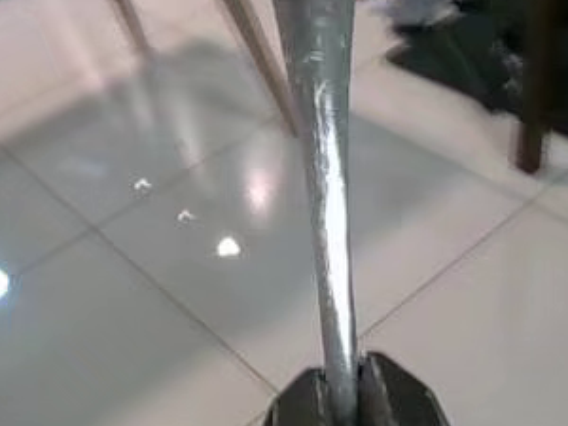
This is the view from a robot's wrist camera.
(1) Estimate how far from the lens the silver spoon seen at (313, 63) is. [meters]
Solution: about 0.121 m
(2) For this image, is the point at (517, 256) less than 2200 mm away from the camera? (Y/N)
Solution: Y
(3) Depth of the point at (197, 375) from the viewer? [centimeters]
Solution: about 103.4 cm
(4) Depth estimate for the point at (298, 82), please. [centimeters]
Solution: about 12.3 cm
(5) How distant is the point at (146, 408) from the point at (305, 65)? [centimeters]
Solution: about 94.6 cm
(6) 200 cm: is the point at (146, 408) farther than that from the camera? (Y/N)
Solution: N
